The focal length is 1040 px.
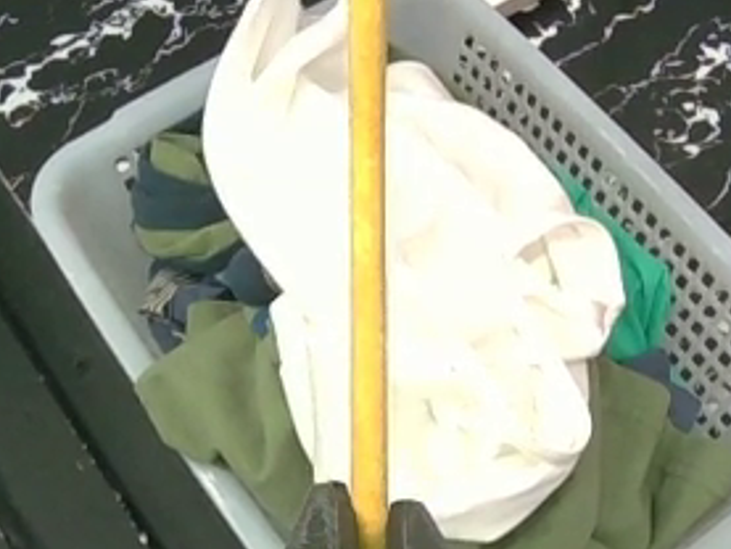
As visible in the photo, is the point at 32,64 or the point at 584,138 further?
the point at 32,64

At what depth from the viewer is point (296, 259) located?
1.279ft

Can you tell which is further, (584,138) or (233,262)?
(584,138)

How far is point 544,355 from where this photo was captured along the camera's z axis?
37.4 cm

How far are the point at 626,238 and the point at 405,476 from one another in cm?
22.3

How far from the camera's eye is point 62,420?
1.853ft

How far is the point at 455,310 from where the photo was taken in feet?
1.245

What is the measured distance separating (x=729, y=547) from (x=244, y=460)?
0.204 meters

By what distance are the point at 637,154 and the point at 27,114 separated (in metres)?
0.387

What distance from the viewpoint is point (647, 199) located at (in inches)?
20.22

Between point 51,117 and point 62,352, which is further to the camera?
point 51,117

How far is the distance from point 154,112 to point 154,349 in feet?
0.418

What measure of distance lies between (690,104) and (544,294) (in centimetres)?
33.7

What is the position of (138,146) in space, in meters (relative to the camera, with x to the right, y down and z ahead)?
(-0.116, -0.064, 0.539)

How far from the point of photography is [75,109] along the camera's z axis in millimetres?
678

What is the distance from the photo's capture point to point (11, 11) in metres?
0.723

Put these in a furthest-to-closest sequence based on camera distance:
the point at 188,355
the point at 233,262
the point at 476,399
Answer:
the point at 233,262, the point at 188,355, the point at 476,399

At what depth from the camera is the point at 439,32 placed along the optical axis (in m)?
0.591

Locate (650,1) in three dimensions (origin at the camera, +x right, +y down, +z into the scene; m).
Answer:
(0.195, -0.185, 0.719)

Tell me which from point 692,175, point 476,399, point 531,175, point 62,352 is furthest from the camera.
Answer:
point 692,175

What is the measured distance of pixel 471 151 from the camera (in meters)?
0.415

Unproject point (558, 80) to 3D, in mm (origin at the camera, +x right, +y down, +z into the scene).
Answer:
(100, -99, 544)

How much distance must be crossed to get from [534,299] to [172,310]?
0.198 m
